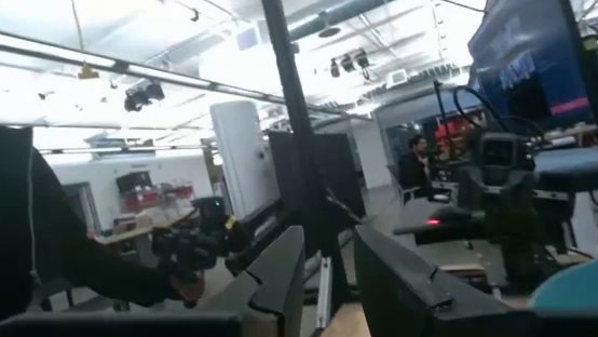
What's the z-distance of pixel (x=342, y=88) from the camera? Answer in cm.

520.5

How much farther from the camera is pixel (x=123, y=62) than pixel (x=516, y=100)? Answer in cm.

170.8

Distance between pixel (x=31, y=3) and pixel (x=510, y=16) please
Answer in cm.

348.3

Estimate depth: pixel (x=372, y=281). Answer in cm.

8.9

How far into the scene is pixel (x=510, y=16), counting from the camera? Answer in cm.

105.9

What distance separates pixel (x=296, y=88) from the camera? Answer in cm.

77.9

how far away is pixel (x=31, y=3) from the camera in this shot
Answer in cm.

287.4

